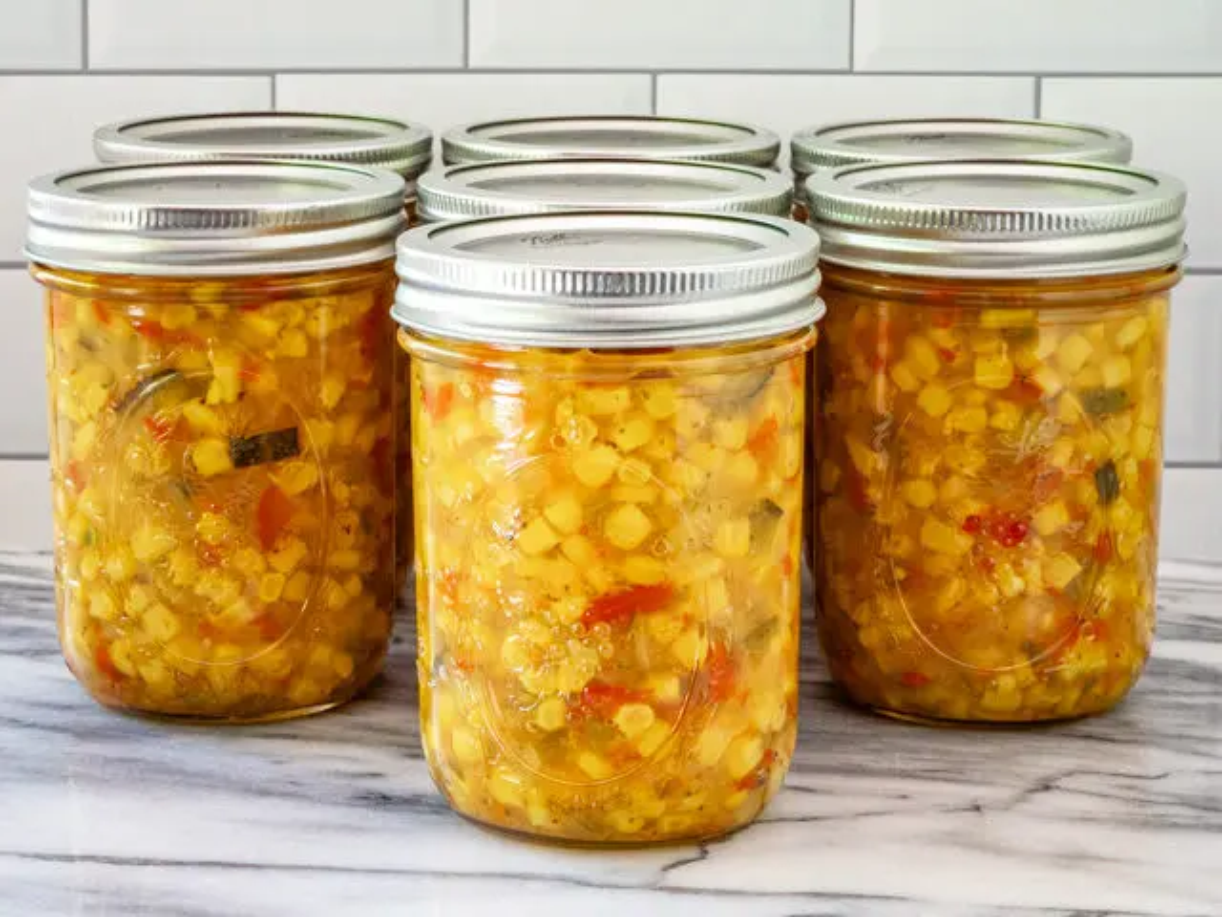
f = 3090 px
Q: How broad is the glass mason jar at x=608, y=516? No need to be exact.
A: 8 cm
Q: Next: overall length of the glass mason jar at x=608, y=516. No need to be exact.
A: 13 cm
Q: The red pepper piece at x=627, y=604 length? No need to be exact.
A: 2 cm
